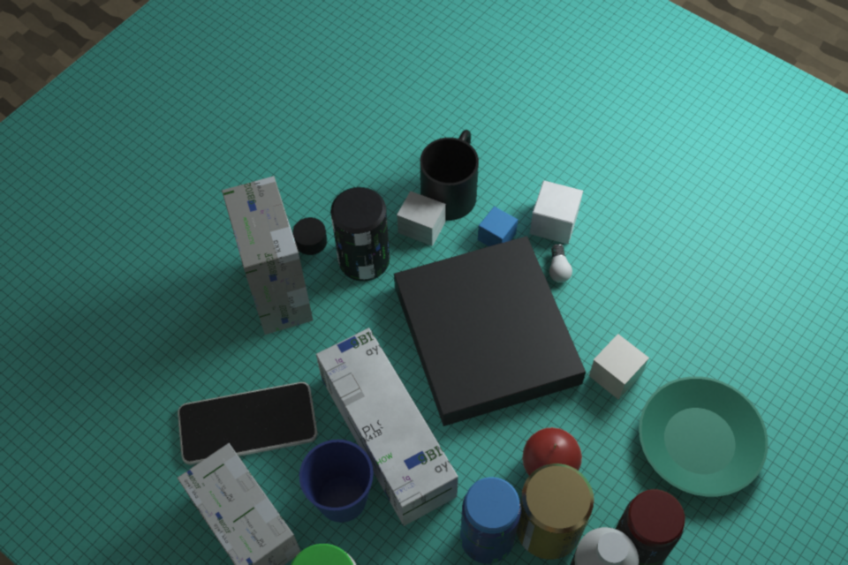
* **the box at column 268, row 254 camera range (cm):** 116
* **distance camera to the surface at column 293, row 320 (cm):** 129
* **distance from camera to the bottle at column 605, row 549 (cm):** 103
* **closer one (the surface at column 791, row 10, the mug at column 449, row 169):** mug at column 449, row 169
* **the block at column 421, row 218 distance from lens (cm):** 133
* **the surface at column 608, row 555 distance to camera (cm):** 102
